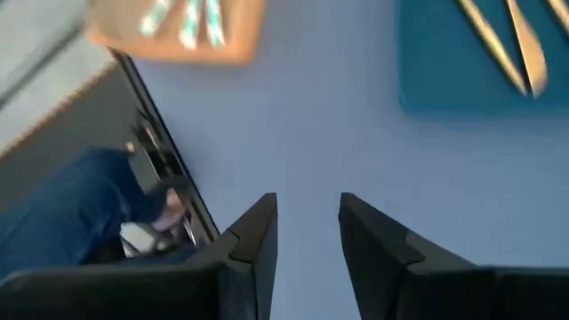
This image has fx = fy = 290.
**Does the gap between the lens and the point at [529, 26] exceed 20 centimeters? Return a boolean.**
True

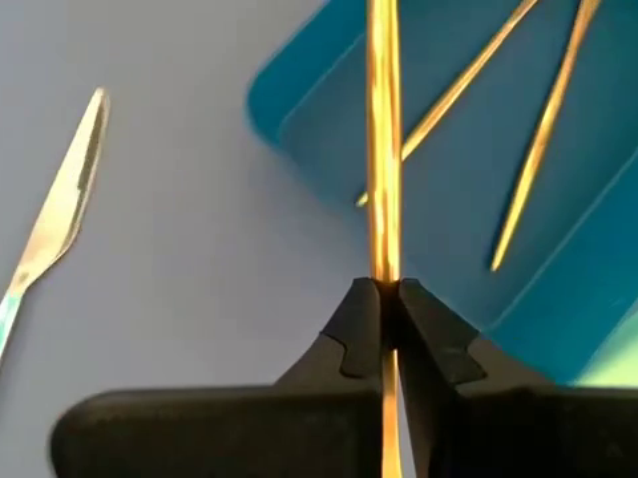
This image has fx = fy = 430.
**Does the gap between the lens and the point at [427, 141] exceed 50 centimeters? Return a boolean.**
False

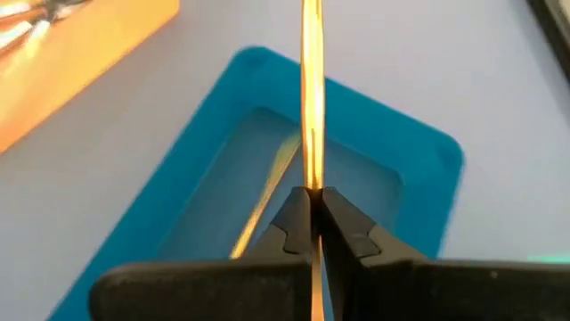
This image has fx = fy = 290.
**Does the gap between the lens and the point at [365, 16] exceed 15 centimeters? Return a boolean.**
True

